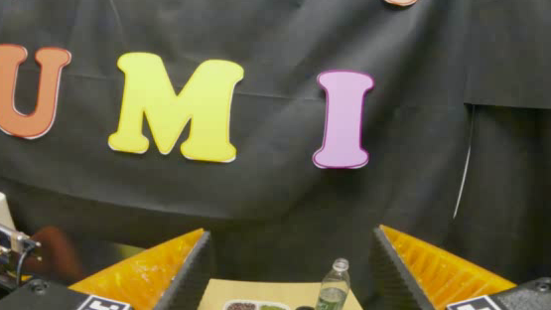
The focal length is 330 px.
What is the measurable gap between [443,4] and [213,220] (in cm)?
105.9

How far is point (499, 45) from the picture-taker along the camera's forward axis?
723mm

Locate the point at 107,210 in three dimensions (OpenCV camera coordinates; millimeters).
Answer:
(-464, 192, 790)

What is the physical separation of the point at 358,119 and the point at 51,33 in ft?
3.043

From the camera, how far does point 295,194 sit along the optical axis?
0.858 metres

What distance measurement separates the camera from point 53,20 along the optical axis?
2.161 feet

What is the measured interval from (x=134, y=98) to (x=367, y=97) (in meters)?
0.638

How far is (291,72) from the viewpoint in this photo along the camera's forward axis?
823 millimetres

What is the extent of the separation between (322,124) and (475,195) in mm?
554

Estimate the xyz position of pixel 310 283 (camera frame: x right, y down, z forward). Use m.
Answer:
(0.092, 0.420, 0.834)

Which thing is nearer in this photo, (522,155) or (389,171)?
(522,155)

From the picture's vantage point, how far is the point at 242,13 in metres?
0.786

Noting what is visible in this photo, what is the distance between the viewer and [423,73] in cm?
87.4

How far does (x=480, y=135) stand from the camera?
841 millimetres

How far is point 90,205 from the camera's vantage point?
2.524 ft

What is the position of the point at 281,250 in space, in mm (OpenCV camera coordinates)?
(14, 316, 881)

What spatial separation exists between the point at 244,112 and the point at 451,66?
0.677m

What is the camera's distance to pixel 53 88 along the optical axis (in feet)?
2.288

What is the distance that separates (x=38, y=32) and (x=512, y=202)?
143.8 cm
